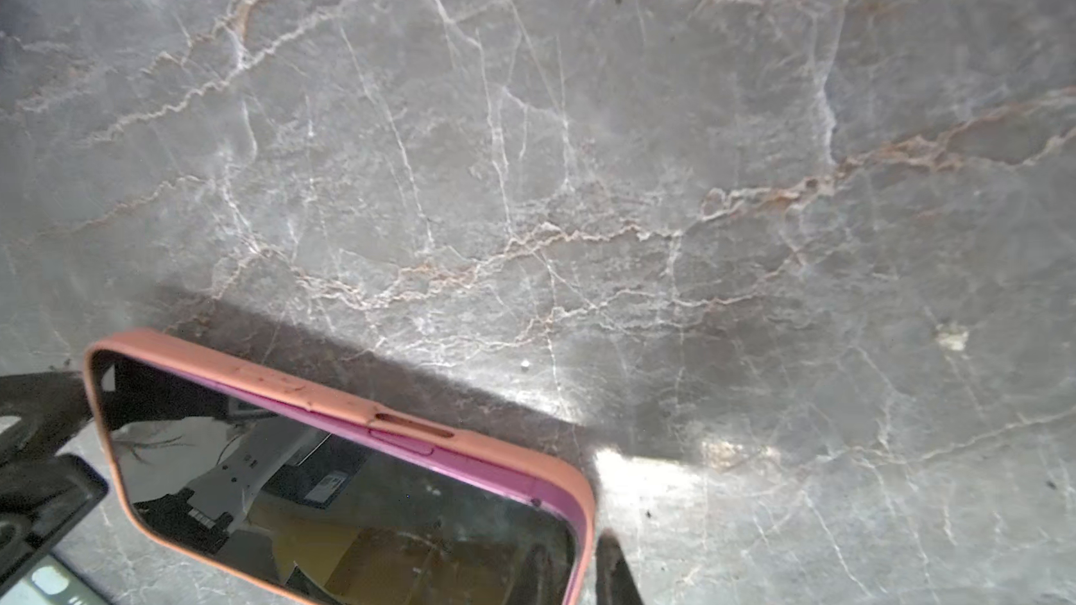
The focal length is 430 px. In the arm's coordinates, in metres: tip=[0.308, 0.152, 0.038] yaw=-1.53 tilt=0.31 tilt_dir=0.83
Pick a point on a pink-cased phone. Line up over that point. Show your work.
Pink-cased phone: pixel (339, 498)
Spot straight below the gripper: (581, 517)
Offset right in the image ~ -0.071 m
Offset up in the image ~ -0.005 m (measured in the arm's xy plane; from this camera angle, the point appears above the landing spot)
Image right, in the arm's axes = (cos(yaw), sin(yaw)) = (cos(-1.53), sin(-1.53)) = (0.041, -0.999)
Image up, in the arm's axes = (-sin(yaw), cos(yaw)) = (0.999, 0.041)
Move = offset right * image right + offset up * image up = -0.071 * (0.041, -0.999) + (-0.005) * (0.999, 0.041) = (-0.008, 0.071) m
Goal = tip + move = (0.308, 0.152) + (-0.008, 0.071) = (0.300, 0.223) m
Length of the move = sqrt((-0.008)**2 + 0.071**2) = 0.071 m
Lined up to begin with (within 0.02 m)? 0.071 >= 0.02, so no
